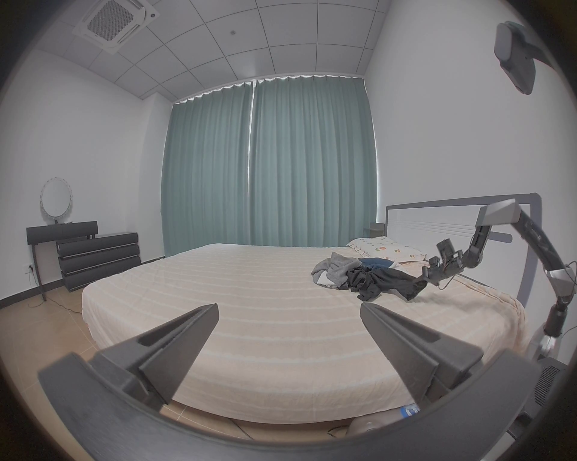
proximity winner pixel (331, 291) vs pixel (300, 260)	Pixel (331, 291).
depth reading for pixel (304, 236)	78.1 inches.
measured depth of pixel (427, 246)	35.0 inches.
